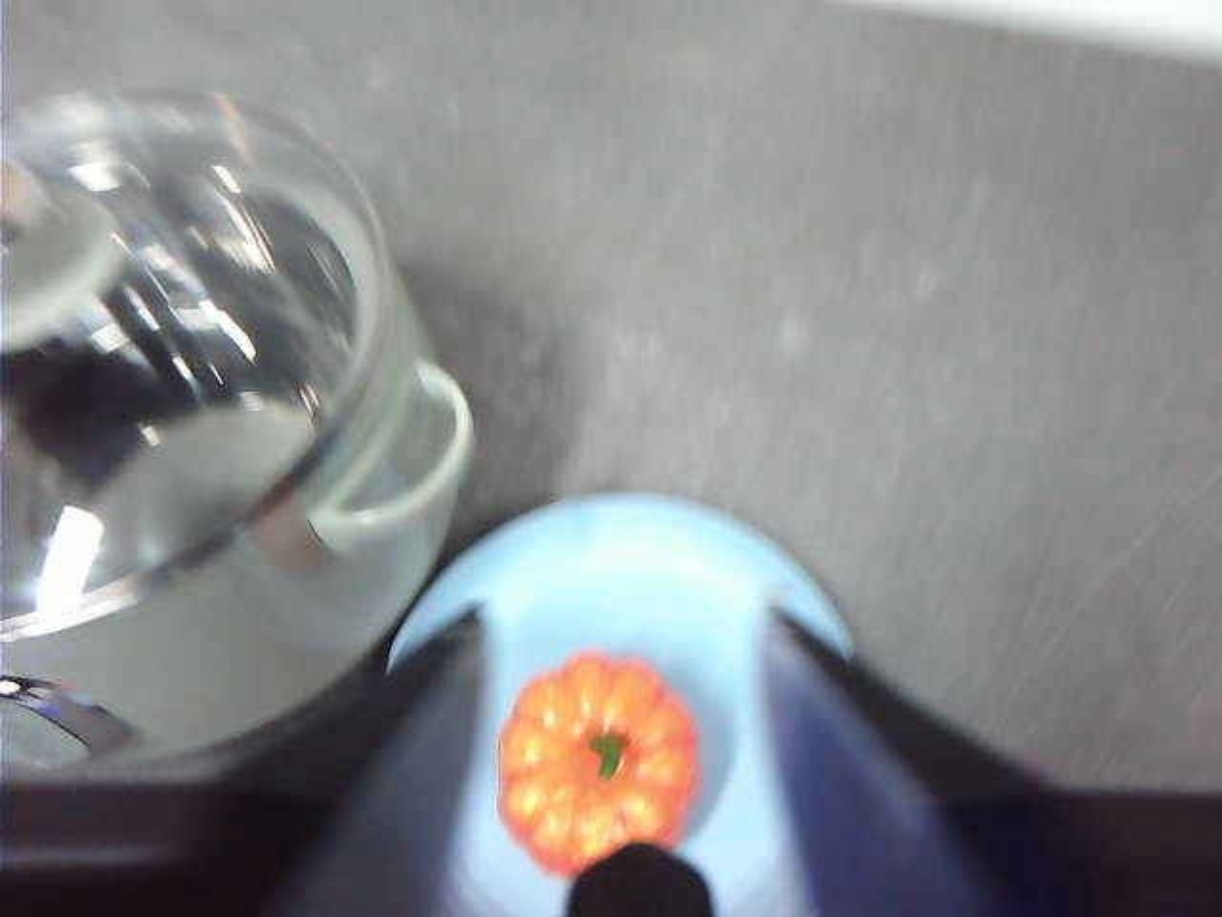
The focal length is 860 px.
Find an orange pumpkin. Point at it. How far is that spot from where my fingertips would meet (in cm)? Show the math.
Where the fingertips would meet: at (625, 622), depth ~ 13.4 cm
Orange pumpkin: at (600, 759), depth ~ 30.0 cm
Forward = object depth - fingertip depth = 30.0 - 13.4 = 16.6 cm
Right of the fingertips ~ -0.9 cm
Down from the fingertips ~ 8.0 cm
Total distance = sqrt(forward**2 + right**2 + down**2) = sqrt(16.6**2 + (-0.9)**2 + 8.0**2) = 18.4 cm
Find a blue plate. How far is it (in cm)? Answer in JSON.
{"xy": [663, 581], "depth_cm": 39.2}
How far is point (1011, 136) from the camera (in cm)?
55.6
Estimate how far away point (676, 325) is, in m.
0.48
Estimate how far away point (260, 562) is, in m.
0.28
